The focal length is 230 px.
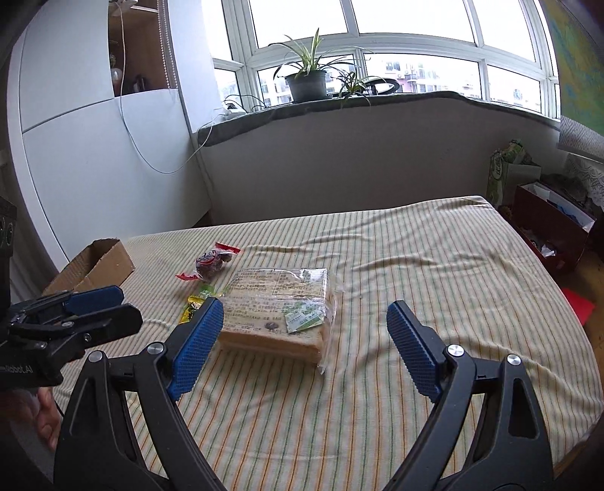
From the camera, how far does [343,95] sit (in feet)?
1.973

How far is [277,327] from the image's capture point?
0.172 meters

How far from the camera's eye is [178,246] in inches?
15.00

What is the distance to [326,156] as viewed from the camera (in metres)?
0.701

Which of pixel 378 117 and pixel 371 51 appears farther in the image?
pixel 371 51

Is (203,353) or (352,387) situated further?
(352,387)

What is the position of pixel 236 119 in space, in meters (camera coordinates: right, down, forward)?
(-0.225, -0.401, 0.685)

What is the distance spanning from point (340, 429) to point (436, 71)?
66.17 inches

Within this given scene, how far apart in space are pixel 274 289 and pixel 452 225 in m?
0.257

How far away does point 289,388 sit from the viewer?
15.3cm

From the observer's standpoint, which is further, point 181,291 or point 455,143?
point 455,143

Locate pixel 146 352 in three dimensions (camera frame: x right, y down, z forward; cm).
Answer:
(-5.7, 4.1, 6.3)

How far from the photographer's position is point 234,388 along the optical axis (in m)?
0.156

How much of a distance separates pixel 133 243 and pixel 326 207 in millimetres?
605

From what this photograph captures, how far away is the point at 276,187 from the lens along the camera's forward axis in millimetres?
789

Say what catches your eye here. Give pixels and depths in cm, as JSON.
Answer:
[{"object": "wrapped bread", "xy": [279, 314], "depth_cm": 17.8}]

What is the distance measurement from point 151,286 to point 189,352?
29.5 cm

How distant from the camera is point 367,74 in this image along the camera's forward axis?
3.655ft
